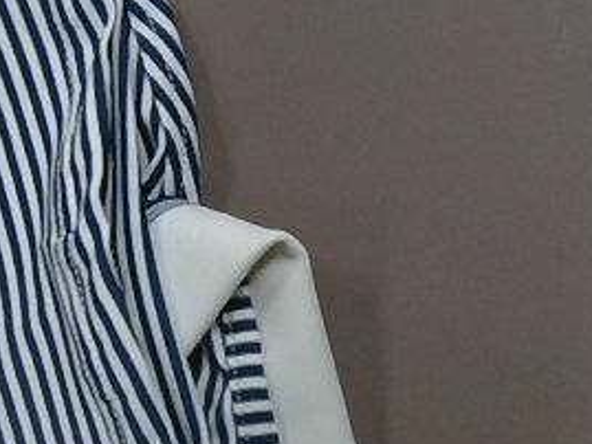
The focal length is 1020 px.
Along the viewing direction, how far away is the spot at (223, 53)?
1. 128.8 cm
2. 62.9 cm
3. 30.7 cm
3. 30.7 cm
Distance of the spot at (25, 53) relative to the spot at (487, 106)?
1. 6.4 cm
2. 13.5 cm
2. 13.5 cm
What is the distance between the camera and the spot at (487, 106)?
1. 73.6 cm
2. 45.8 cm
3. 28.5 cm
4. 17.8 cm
3. 28.5 cm
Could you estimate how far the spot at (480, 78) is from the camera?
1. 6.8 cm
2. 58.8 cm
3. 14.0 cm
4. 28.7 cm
4. 28.7 cm
